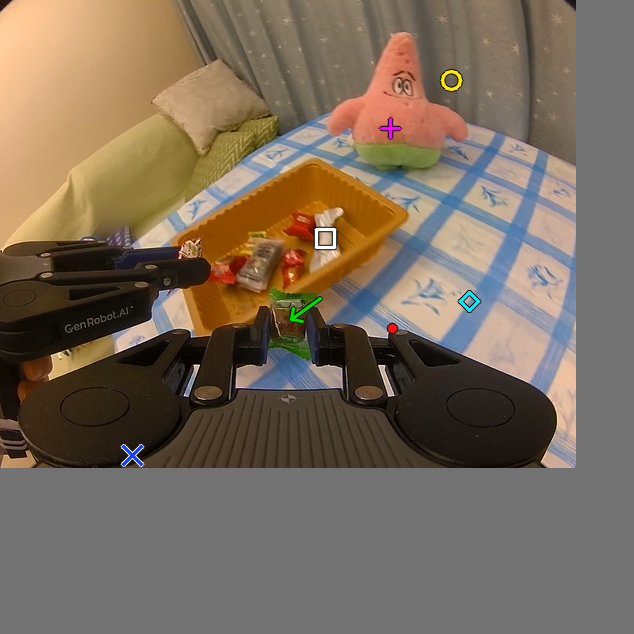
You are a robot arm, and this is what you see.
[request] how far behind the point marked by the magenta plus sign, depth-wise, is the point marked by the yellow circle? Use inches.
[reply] ~7.4 in
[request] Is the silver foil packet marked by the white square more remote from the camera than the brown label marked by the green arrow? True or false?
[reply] True
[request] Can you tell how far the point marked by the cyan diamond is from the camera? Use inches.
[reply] ~10.0 in
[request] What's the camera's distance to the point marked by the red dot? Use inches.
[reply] ~10.6 in
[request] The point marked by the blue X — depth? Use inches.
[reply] ~1.2 in
